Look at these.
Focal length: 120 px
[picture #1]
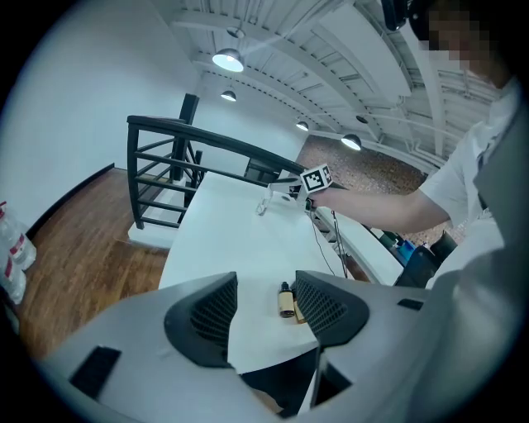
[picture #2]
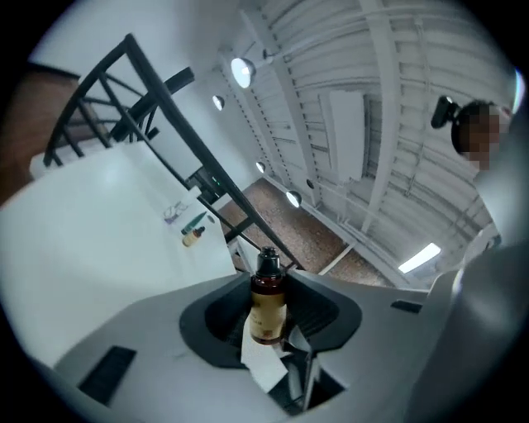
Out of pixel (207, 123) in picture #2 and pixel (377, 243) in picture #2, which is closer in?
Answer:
pixel (377, 243) in picture #2
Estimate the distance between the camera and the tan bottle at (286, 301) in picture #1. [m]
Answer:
0.23 metres
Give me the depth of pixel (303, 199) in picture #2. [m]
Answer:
4.90 metres
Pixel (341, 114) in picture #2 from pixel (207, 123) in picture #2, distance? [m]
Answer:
4.96 metres
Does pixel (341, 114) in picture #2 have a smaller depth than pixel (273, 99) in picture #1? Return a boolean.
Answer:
true
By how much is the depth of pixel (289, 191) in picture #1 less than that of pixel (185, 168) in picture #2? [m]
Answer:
4.15 metres
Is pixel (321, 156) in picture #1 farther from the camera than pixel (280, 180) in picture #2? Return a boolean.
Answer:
false
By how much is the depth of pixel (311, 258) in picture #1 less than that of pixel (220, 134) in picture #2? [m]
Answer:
4.26 metres
